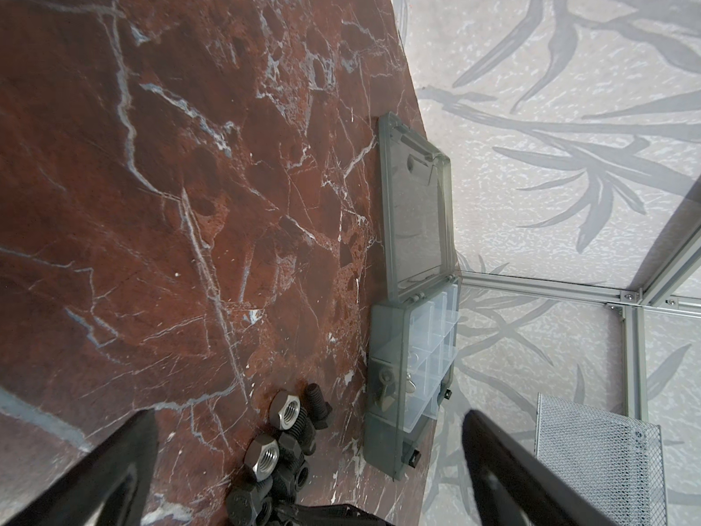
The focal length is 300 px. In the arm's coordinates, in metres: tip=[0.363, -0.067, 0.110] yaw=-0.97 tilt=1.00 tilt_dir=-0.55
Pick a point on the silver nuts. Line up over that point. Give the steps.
Silver nuts: pixel (289, 409)
Spot straight below the gripper: (145, 350)
Error right in the image ≈ 0.104 m
Error up in the image ≈ -0.081 m
Image right, in the arm's axes = (cos(yaw), sin(yaw)) = (cos(-0.97), sin(-0.97)) = (0.565, -0.825)
Image up, in the arm's axes = (-sin(yaw), cos(yaw)) = (0.825, 0.565)
Move = error right * image right + error up * image up = 0.104 * (0.565, -0.825) + (-0.081) * (0.825, 0.565) = (-0.008, -0.132) m
Goal = tip + move = (0.363, -0.067) + (-0.008, -0.132) = (0.355, -0.199) m
Length of the move = sqrt((-0.008)^2 + (-0.132)^2) = 0.132 m
Lined up already (within 0.02 m)? 0.132 >= 0.02, so no
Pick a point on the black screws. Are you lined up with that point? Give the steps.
Black screws: pixel (319, 403)
Spot straight below the gripper: (145, 350)
Error right in the image ≈ 0.137 m
Error up in the image ≈ -0.089 m
Image right, in the arm's axes = (cos(yaw), sin(yaw)) = (cos(-0.97), sin(-0.97)) = (0.565, -0.825)
Image up, in the arm's axes = (-sin(yaw), cos(yaw)) = (0.825, 0.565)
Move = error right * image right + error up * image up = 0.137 * (0.565, -0.825) + (-0.089) * (0.825, 0.565) = (0.004, -0.163) m
Goal = tip + move = (0.363, -0.067) + (0.004, -0.163) = (0.367, -0.230) m
Length of the move = sqrt(0.004^2 + (-0.163)^2) = 0.163 m
Lined up (within 0.02 m)? 0.163 >= 0.02, so no
